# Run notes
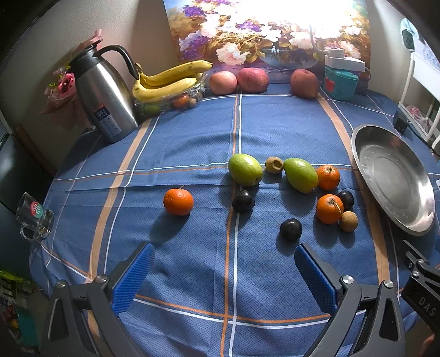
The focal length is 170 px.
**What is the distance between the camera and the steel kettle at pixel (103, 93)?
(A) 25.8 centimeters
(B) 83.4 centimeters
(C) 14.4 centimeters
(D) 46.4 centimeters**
A

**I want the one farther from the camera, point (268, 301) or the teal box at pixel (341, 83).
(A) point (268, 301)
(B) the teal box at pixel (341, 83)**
B

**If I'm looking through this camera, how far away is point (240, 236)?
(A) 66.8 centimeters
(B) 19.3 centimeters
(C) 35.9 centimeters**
B

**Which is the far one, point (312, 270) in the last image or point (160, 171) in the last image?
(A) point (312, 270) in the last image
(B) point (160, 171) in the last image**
B

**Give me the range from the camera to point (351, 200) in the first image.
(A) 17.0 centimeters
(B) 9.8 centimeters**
A

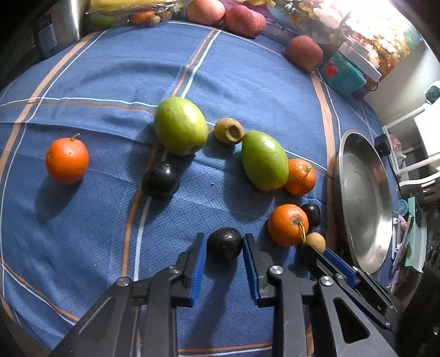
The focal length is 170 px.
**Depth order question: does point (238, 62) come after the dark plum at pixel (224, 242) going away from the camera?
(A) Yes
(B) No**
A

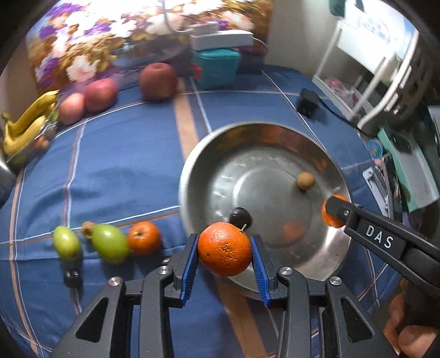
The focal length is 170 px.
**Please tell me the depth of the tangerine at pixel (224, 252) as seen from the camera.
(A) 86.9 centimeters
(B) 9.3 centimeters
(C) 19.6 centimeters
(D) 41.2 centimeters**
B

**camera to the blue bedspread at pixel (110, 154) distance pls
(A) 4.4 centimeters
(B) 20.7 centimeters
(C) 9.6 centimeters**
B

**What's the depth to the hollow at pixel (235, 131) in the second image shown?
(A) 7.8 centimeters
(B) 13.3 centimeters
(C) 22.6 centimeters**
B

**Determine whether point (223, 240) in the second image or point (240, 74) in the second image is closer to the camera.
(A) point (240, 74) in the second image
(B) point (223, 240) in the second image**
B

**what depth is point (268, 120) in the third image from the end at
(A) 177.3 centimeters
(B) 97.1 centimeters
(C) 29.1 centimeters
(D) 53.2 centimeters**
C

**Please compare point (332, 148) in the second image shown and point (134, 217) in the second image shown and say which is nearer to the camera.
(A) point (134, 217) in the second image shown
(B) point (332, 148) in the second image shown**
A

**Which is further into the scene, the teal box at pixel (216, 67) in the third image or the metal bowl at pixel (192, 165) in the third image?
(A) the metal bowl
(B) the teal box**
B

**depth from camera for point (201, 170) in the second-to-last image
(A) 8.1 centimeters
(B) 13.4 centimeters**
B

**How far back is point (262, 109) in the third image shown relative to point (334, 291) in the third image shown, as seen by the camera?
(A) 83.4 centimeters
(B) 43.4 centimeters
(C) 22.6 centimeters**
C

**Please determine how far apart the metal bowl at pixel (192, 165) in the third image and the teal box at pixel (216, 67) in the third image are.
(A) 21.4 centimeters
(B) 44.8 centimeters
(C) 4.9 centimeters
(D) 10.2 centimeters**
A

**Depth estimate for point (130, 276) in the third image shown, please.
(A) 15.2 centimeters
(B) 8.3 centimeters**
A

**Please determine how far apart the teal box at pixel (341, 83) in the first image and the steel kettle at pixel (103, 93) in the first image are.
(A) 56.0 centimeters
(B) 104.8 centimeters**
A

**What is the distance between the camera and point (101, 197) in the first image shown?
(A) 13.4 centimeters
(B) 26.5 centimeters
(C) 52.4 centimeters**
B

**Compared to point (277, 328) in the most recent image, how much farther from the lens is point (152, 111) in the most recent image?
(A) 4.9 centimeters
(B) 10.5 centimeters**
B

